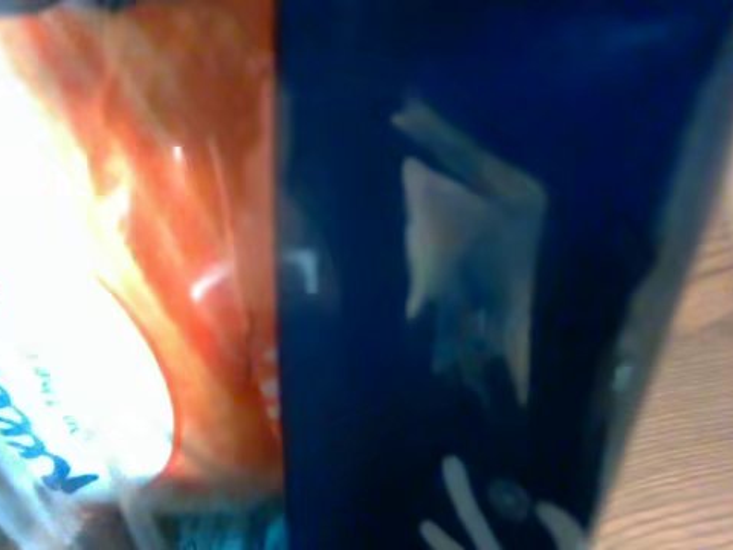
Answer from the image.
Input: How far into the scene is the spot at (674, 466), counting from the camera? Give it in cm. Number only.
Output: 40.7
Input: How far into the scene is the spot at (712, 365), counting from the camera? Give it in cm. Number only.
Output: 43.0
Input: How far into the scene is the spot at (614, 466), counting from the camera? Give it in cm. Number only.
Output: 39.7
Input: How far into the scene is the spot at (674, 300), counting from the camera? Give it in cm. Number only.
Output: 43.6
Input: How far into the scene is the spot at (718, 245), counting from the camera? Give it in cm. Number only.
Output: 45.5
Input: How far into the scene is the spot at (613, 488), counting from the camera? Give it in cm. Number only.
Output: 39.4
